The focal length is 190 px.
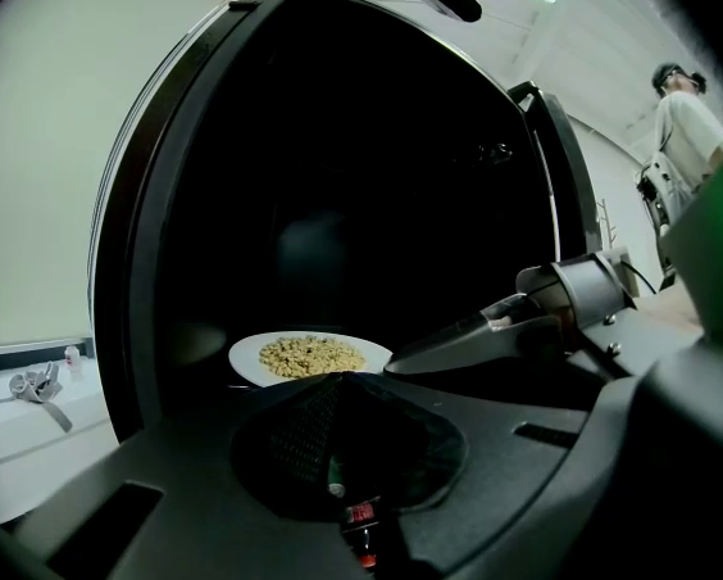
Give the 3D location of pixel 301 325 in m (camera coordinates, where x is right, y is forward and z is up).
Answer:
(-0.115, 0.361, -0.069)

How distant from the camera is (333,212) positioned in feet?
1.24

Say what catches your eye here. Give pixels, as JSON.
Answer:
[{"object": "plate", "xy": [246, 359]}]

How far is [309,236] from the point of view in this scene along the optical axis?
361 millimetres

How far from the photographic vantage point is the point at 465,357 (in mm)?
111

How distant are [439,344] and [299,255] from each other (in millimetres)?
306

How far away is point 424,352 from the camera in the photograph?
0.399ft

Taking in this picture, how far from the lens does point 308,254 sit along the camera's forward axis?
361 mm

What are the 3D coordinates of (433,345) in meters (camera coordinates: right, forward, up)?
(0.047, 0.121, -0.036)

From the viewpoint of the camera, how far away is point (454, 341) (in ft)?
0.37

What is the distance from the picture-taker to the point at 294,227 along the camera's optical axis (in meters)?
0.35

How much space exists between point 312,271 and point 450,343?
0.30 meters

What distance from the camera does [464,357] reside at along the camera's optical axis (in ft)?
0.36
